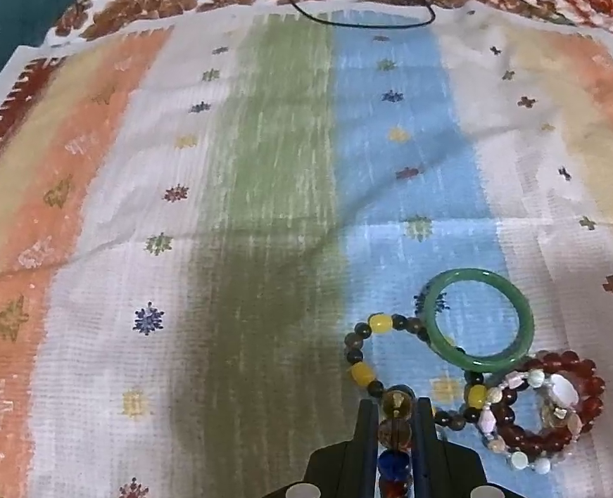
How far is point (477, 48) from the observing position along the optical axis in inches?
18.34

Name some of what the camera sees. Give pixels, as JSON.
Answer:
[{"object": "red bead bracelet", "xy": [555, 411]}, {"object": "green jade bangle", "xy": [479, 330]}]

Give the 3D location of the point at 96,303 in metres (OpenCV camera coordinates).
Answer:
(-0.153, 0.033, 0.285)

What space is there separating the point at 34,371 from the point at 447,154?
1.198 ft

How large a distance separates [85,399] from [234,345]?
108mm

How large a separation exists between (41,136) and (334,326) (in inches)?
16.39

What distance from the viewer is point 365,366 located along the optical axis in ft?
0.80

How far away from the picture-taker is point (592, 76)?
448 mm

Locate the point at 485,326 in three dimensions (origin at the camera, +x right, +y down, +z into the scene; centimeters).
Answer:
(11.3, 4.8, 25.5)

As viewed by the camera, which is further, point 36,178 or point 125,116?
point 125,116

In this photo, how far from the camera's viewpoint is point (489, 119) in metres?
0.38

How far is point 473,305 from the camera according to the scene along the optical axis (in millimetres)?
264

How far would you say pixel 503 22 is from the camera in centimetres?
51.6

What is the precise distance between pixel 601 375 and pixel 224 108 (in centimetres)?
39.5

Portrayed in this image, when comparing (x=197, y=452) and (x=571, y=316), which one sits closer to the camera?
(x=197, y=452)

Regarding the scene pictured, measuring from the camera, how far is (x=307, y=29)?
0.51 m

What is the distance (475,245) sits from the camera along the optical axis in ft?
0.95

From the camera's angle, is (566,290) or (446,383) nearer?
(446,383)
